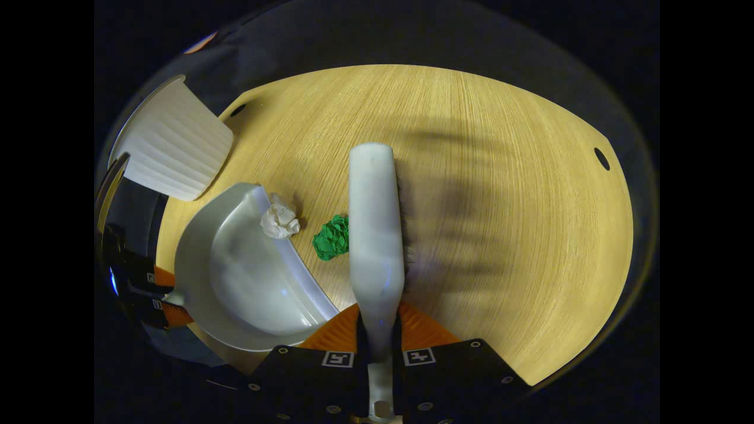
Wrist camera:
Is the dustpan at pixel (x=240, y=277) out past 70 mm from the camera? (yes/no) Yes
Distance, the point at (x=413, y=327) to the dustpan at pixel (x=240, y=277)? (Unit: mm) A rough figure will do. 194 mm
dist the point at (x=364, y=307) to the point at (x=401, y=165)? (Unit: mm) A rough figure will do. 140 mm
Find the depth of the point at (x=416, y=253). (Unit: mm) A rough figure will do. 148 mm
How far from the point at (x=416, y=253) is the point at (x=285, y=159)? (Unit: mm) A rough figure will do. 188 mm
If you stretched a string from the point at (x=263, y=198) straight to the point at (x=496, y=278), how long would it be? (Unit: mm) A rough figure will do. 252 mm
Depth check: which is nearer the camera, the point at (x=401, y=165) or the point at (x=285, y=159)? The point at (x=401, y=165)
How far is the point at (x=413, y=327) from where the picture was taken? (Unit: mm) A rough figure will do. 87 mm
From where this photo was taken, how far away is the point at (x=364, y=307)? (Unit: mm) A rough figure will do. 97 mm
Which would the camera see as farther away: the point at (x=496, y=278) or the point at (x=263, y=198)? The point at (x=263, y=198)
